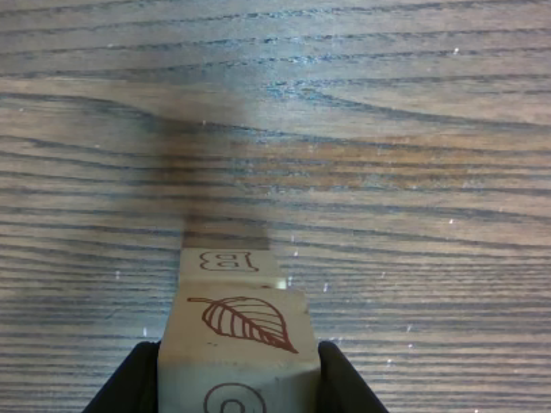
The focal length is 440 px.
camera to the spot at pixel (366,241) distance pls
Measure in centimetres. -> around 15.6 cm
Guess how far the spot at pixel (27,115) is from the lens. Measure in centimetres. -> around 13.0 cm
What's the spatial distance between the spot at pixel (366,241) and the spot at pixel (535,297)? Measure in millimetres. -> around 68 mm
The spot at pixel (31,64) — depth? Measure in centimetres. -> around 12.8 cm
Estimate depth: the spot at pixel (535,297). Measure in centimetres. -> around 17.0 cm
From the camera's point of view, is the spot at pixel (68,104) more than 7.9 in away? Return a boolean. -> false
